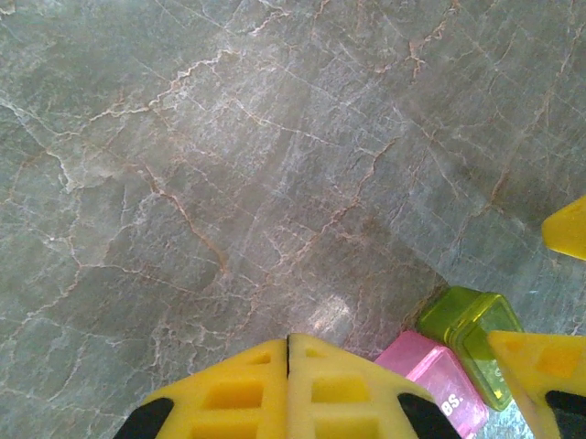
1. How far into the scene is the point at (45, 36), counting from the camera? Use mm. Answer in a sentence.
Looking through the camera, the point at (45, 36) is about 101 millimeters away.
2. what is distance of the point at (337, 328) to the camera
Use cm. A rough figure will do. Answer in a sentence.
The point at (337, 328) appears at a camera distance of 14 centimeters.
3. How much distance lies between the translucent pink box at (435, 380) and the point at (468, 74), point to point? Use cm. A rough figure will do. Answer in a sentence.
Measured in 3D, the distance from the translucent pink box at (435, 380) to the point at (468, 74) is 12 centimeters.
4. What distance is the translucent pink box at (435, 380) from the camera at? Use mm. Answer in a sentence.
From the lens, the translucent pink box at (435, 380) is about 126 millimeters away.
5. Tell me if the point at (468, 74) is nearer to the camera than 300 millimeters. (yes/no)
yes
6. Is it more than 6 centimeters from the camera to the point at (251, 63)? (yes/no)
yes
